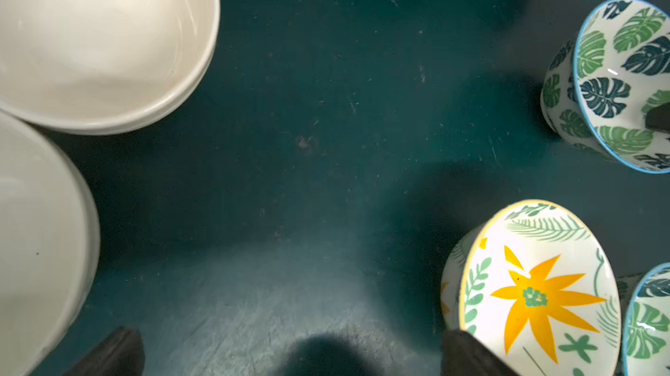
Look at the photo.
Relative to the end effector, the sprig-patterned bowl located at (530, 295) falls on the right.
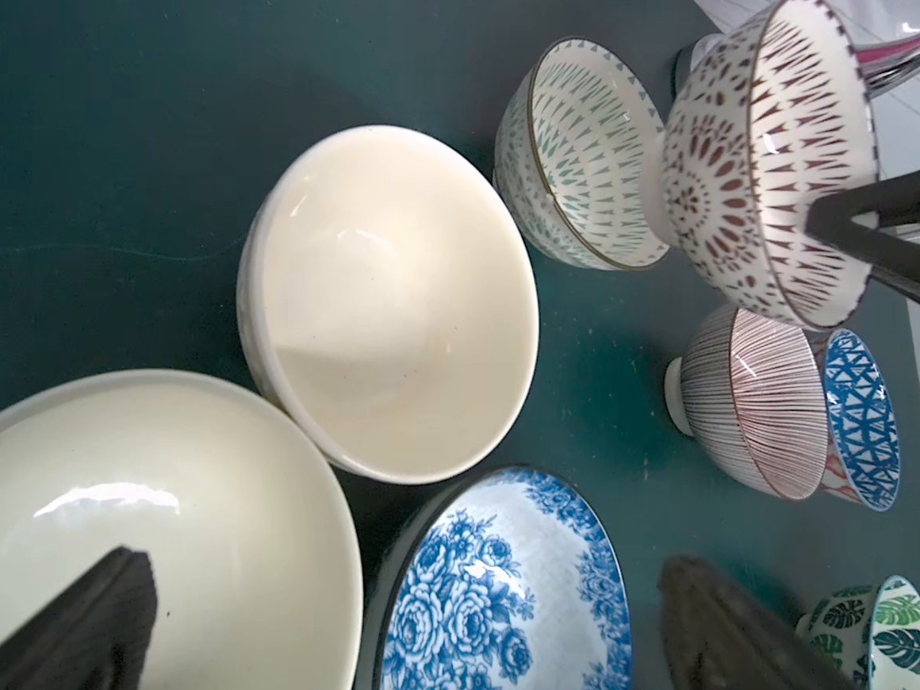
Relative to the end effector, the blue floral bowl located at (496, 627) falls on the right.
